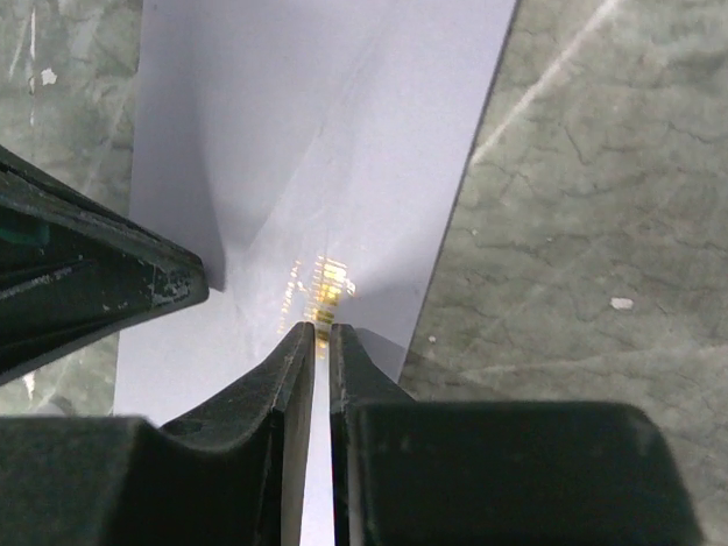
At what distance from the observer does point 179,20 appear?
0.150m

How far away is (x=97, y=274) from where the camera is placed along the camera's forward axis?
14.1 centimetres

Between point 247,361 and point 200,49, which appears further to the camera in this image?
point 247,361

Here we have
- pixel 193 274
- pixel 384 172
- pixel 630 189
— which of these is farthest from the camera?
pixel 193 274

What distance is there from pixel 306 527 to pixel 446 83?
0.151 metres

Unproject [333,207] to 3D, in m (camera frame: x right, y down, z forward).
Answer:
(-0.009, -0.018, 0.143)

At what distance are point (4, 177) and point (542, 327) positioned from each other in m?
0.140

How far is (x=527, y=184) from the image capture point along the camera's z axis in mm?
123

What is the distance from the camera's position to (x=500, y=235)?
0.128m

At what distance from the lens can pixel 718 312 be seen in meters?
0.113

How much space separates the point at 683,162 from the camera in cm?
10.9

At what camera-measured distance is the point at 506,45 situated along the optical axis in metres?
0.117

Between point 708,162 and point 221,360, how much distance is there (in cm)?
15.0

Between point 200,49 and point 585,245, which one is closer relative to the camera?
point 585,245

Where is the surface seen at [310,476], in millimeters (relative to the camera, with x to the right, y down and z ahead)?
(-18, 69, 170)

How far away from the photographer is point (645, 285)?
118 millimetres

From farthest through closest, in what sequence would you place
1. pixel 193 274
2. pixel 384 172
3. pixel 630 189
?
pixel 193 274 > pixel 384 172 > pixel 630 189

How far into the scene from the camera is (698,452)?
0.401ft

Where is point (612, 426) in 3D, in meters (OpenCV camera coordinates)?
(0.016, 0.010, 0.034)

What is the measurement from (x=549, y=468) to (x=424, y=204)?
10.5 cm

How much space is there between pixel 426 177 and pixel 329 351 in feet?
0.185

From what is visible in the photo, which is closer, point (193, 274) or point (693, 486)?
point (693, 486)
